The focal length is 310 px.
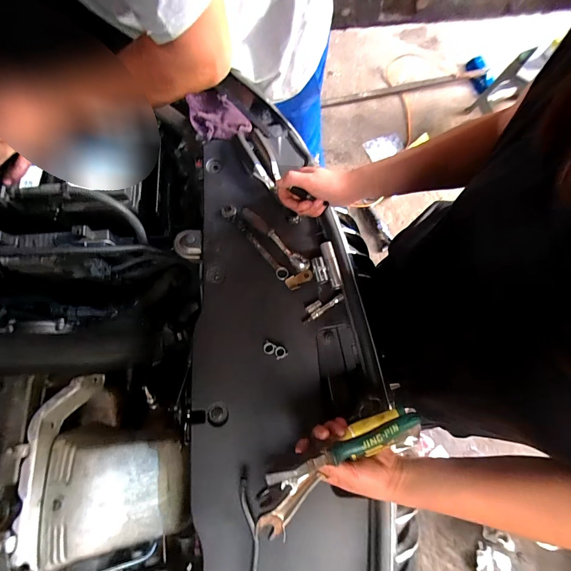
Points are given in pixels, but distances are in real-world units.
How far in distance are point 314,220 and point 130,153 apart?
0.334 metres

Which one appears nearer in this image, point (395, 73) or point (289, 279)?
point (289, 279)

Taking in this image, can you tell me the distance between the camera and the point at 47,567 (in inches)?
18.38

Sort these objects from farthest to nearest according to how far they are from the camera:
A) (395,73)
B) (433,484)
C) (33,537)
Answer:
1. (395,73)
2. (33,537)
3. (433,484)

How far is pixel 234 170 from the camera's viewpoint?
0.568 metres

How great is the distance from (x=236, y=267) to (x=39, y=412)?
0.390 metres

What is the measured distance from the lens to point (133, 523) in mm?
484

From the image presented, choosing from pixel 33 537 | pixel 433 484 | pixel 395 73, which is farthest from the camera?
pixel 395 73

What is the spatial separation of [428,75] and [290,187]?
1651 mm

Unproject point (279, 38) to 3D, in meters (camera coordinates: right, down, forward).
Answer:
(-0.012, -0.467, 0.593)

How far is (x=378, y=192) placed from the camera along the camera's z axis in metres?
0.470

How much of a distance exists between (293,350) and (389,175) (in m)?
0.292

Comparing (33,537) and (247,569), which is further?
(33,537)

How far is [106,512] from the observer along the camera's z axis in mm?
477

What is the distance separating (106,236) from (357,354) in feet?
1.599

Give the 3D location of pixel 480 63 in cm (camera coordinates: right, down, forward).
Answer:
(99.0, -112.9, 159.7)

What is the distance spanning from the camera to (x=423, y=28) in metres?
1.748

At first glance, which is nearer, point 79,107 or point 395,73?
point 79,107

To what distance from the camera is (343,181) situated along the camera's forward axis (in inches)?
18.24

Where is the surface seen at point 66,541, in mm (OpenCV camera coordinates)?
(-320, 374, 460)

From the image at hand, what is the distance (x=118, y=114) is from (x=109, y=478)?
566mm

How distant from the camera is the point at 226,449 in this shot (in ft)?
1.496

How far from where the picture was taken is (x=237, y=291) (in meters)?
0.508
